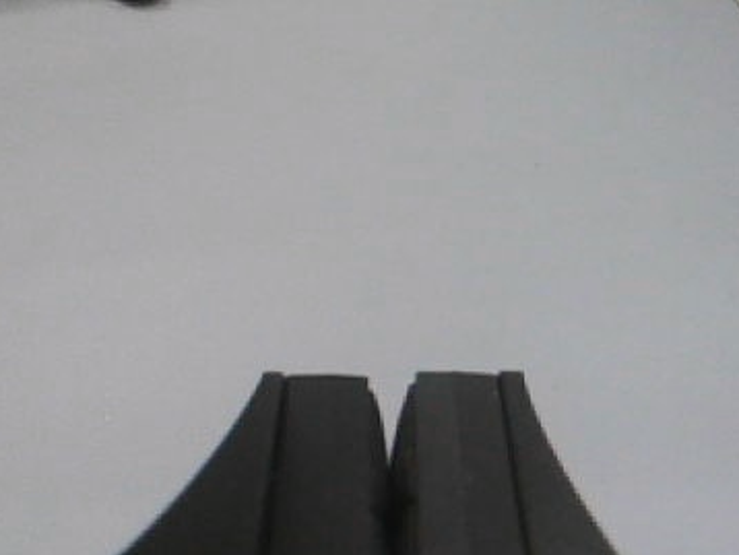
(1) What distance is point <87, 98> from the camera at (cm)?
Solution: ~205.1 centimetres
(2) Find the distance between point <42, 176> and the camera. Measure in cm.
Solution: ~183.5 centimetres
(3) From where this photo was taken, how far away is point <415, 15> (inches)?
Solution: ~87.5 inches
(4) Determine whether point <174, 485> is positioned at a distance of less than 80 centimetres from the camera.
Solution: No
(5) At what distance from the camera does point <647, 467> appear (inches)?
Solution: ~48.4 inches
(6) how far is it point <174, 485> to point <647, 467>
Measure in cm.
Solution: ~56.0 centimetres
